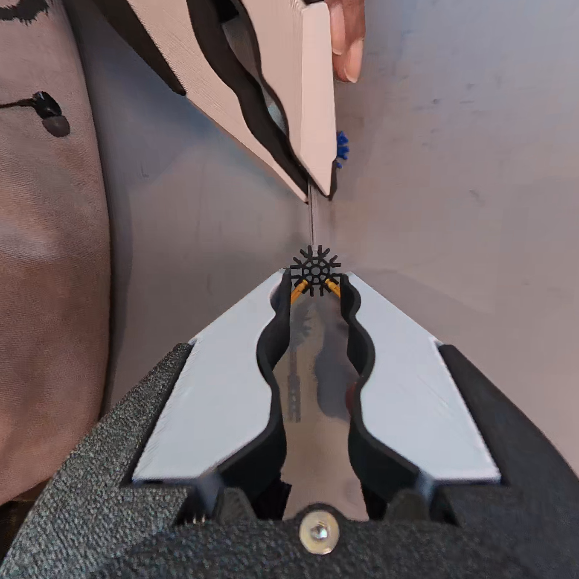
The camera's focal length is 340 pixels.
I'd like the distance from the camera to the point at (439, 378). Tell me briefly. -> I'd estimate 8.0 cm.
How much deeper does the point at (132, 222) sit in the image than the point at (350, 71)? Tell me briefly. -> 8.1 cm farther.
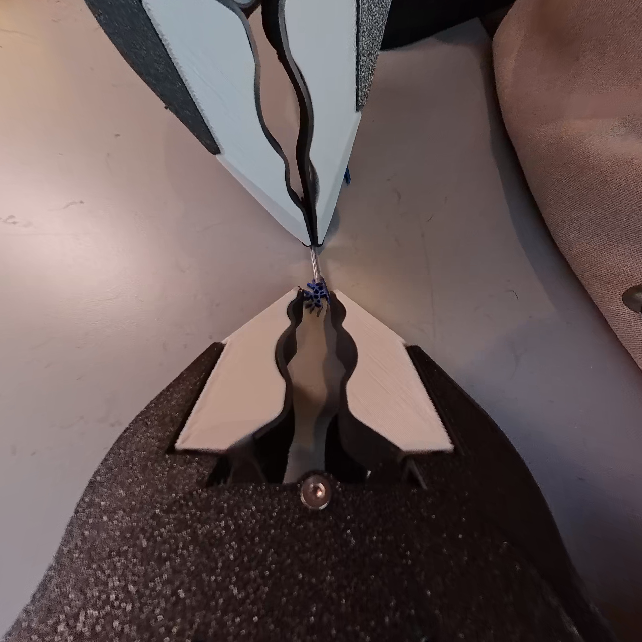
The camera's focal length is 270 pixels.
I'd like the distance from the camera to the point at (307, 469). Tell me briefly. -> I'd estimate 13.6 cm.
